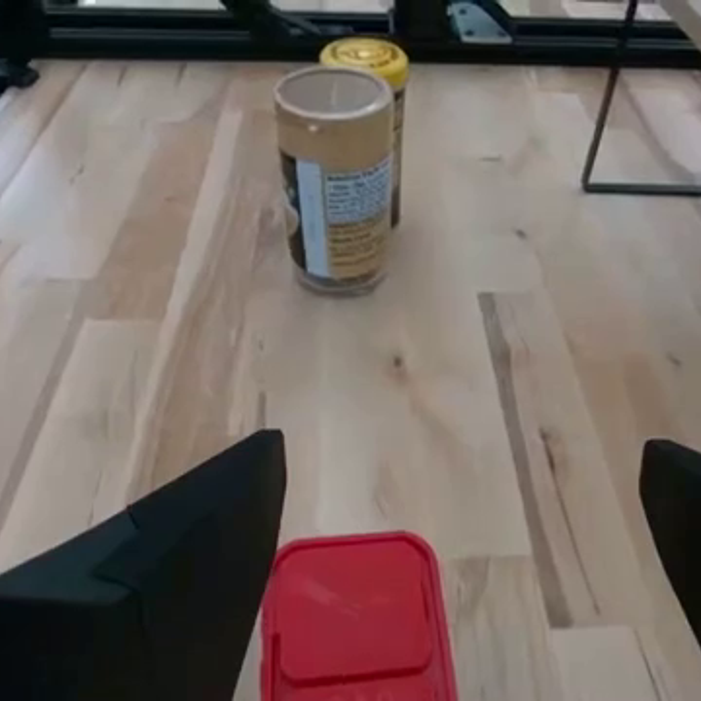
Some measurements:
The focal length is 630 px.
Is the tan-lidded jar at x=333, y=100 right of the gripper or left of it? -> left
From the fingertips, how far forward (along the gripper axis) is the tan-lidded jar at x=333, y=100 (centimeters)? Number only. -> 23.7
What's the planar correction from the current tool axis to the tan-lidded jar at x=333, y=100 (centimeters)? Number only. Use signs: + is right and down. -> (-4.7, -6.5)
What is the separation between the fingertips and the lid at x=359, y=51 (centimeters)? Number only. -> 30.1
